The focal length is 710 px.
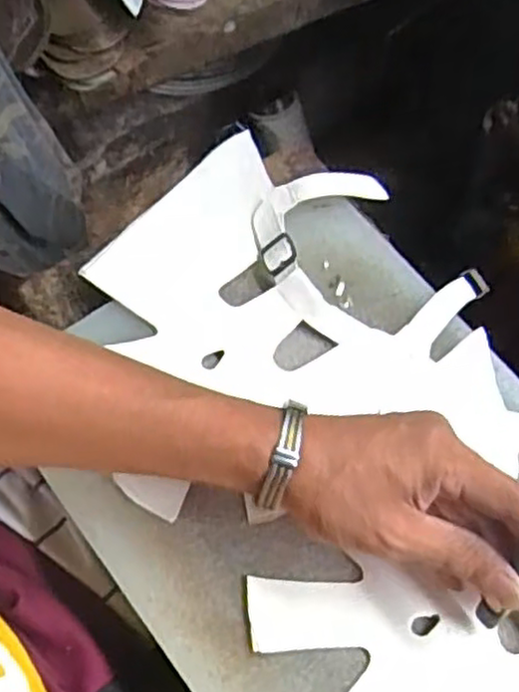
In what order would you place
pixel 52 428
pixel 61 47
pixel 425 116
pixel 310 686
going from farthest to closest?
1. pixel 425 116
2. pixel 61 47
3. pixel 310 686
4. pixel 52 428

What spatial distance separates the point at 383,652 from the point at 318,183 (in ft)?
1.022

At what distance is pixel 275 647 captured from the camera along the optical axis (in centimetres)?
38.3

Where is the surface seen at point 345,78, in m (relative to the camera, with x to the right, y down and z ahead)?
(0.122, -0.378, 1.026)

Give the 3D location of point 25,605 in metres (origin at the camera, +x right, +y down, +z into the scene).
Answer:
(-0.143, 0.158, 0.427)

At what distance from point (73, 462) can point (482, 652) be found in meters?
0.245

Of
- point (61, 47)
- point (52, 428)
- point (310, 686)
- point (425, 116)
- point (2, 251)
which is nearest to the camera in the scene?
point (52, 428)

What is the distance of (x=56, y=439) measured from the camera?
1.098ft

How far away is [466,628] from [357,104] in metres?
0.856

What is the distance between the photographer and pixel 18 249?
0.621 m

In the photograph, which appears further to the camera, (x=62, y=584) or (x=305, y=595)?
(x=62, y=584)

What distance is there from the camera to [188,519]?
41.9cm

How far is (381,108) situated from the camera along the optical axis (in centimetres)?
107.2

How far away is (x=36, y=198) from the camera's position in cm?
59.5

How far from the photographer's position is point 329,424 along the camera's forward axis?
1.199 feet

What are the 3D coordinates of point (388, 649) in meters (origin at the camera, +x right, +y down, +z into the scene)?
(0.072, 0.170, 0.387)

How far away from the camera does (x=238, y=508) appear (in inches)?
16.67

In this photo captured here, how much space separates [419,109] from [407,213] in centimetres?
20.5

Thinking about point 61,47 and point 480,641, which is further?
point 61,47

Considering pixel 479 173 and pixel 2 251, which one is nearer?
pixel 2 251

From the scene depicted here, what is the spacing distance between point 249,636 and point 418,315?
0.229 m

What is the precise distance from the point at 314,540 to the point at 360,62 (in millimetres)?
779

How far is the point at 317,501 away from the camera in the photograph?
13.57 inches
